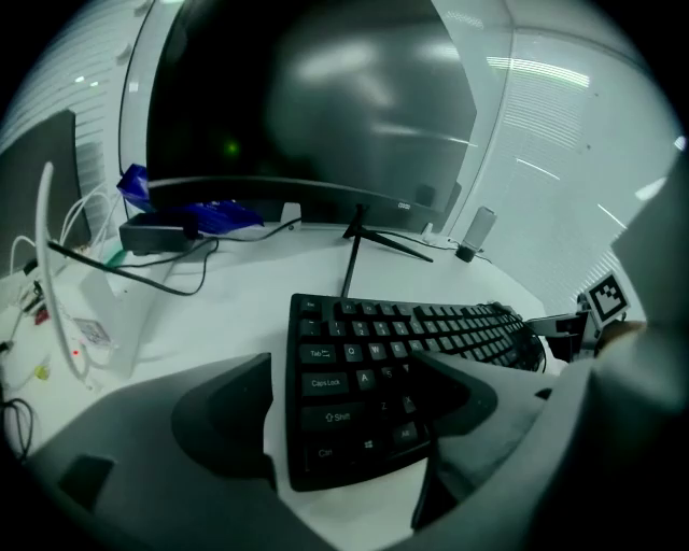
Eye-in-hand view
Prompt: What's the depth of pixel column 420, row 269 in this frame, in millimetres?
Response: 336 millimetres

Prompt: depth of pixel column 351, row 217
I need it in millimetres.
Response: 401 millimetres

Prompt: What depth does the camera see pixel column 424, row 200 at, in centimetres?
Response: 30.5 centimetres

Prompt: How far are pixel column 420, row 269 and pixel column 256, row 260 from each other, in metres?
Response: 0.315 metres

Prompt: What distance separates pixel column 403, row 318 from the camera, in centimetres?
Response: 12.5 centimetres

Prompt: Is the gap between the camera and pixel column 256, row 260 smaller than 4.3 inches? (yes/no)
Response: No

